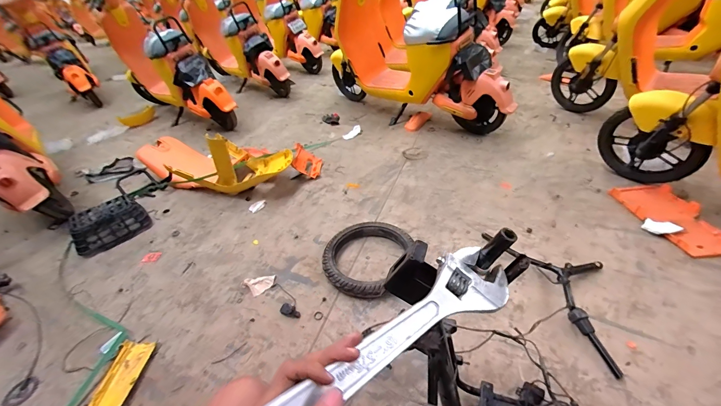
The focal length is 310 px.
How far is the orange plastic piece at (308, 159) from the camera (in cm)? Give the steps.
Opposite edges: (295, 143), (316, 178)
Physical size ~ 24.2 cm
Size in the image = sqrt((316 - 295)**2 + (178 - 143)**2) = 41 px
Distance from the camera = focal length * physical size / size in the image = 310 * 24.2 / 41 = 183.0 cm
